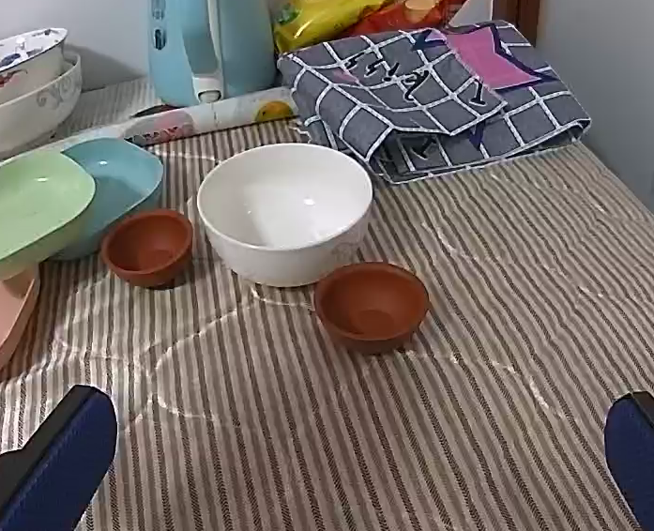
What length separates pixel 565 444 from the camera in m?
0.305

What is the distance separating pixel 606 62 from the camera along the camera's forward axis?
0.621m

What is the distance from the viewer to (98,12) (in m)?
0.641

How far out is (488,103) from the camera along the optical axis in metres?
0.527

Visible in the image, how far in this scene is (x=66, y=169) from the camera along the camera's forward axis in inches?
17.72

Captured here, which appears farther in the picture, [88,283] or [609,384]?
[88,283]

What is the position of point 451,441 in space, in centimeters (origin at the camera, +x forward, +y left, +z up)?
(31.4, -7.0, -10.1)

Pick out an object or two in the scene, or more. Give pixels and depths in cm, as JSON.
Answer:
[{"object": "desk", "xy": [444, 527], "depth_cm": 27.7}]

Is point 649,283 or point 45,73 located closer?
point 649,283

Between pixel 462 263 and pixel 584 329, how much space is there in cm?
10.4

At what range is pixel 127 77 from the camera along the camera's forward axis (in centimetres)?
70.6

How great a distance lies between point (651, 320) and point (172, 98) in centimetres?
51.9

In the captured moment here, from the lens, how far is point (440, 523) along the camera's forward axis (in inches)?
10.96

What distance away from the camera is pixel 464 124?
51.4cm

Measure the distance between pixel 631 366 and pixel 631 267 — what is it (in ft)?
0.328

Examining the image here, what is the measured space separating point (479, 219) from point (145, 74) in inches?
19.48

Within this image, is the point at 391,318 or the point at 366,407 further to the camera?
the point at 391,318

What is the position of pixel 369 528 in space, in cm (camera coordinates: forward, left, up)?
(27.9, -2.0, -13.7)
